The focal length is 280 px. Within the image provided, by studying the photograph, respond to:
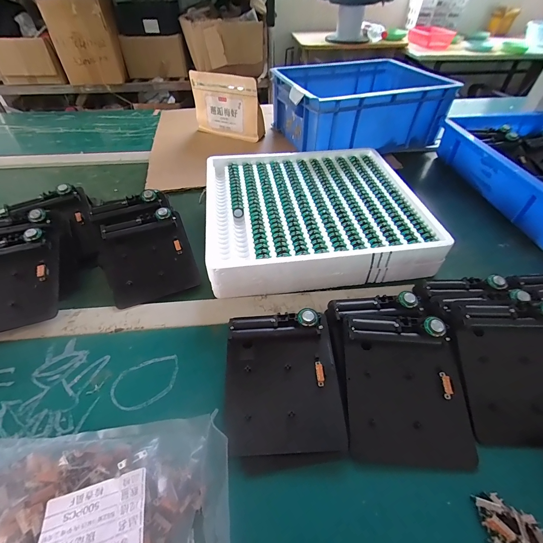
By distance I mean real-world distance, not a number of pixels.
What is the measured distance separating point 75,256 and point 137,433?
0.911 ft

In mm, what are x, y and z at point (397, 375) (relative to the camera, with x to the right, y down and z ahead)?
(124, 103, 281)

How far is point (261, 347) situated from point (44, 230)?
0.334m

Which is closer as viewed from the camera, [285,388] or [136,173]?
[285,388]

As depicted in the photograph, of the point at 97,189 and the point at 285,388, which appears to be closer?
the point at 285,388

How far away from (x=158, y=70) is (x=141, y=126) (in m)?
1.177

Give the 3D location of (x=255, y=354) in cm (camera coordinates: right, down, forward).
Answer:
(-1.6, 8.6, 29.3)

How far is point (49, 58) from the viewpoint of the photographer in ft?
4.798

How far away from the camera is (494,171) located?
502mm

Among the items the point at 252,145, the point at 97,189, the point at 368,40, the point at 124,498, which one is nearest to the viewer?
the point at 124,498

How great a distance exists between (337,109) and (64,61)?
168.9 centimetres

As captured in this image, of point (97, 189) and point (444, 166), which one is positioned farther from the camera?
point (444, 166)

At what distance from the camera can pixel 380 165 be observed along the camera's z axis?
1.706 ft

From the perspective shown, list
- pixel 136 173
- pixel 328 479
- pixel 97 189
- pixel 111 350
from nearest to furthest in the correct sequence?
1. pixel 328 479
2. pixel 111 350
3. pixel 97 189
4. pixel 136 173

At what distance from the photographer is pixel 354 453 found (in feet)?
0.817

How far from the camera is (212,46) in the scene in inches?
57.26

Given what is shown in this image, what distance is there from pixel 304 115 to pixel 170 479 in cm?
60.8

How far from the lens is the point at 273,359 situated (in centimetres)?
29.0

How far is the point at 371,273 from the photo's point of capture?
0.381m

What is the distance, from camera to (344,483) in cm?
23.9

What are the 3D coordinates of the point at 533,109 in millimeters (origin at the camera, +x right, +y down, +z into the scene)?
(650, -401, 702)

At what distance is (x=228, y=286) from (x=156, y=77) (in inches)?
72.14

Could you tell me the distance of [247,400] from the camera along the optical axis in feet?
0.901
